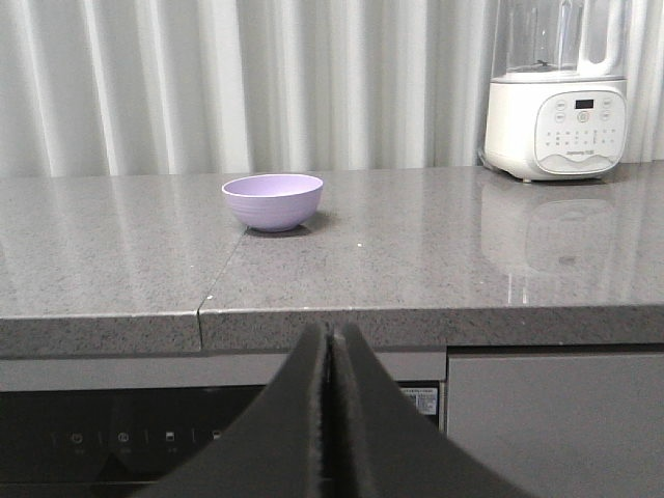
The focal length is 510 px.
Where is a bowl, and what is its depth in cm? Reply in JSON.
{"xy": [272, 201], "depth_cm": 61.9}
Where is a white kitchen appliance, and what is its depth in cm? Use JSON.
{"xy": [557, 104], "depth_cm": 80.5}
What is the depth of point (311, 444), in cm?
7.1
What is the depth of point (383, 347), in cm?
47.3
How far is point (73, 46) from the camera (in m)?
1.03
